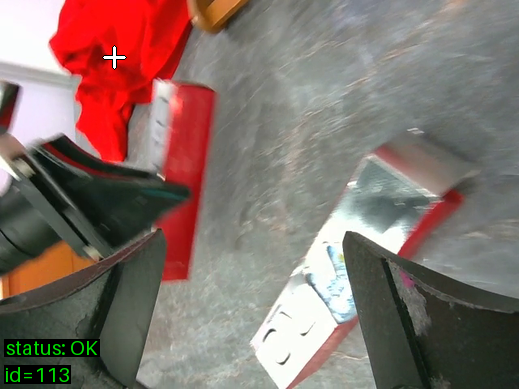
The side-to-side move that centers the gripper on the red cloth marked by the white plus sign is 20.4 centimetres to the left.
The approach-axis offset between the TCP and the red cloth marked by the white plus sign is 37.1 centimetres.
